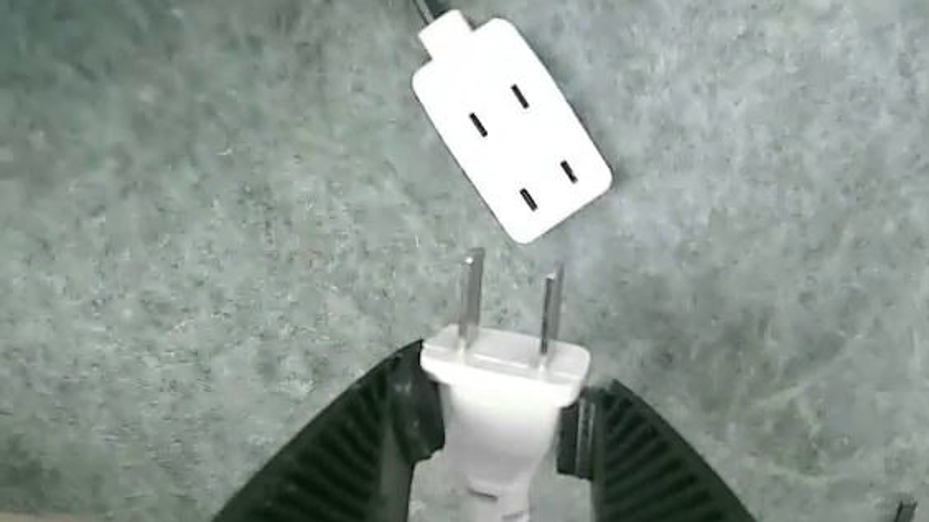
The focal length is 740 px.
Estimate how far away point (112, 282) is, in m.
0.196
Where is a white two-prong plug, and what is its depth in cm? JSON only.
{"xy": [493, 445], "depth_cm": 12.4}
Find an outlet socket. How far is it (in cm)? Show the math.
Location: (509, 147)
Edge pixels: (438, 22), (570, 215)
Size in pixels = √((570 − 438)² + (215 − 22)²) = 234 px
True size ≈ 5.5 cm
Depth = focal length × true size ÷ size in pixels = 740 × 5.5 ÷ 234 = 17.4 cm
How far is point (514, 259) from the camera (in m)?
0.208
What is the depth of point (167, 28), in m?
0.180
